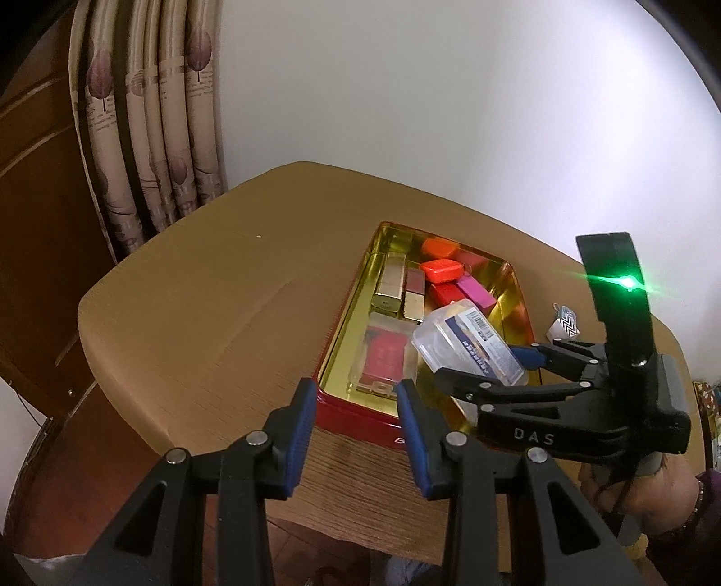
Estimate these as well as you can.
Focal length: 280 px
- Between the point at (228, 195) and the point at (266, 259), what's closest to the camera?
- The point at (266, 259)
- Between the point at (558, 132) and the point at (541, 215), what's closest to the camera?
- The point at (558, 132)
- Between the point at (459, 341) and the point at (400, 359), what's closest to the camera?
- The point at (459, 341)
- Let me check the distance from the point at (400, 359) to the point at (558, 132). [metres]
- 0.539 m
- Need depth of the point at (124, 240) from the camera. [metres]
- 0.556 m
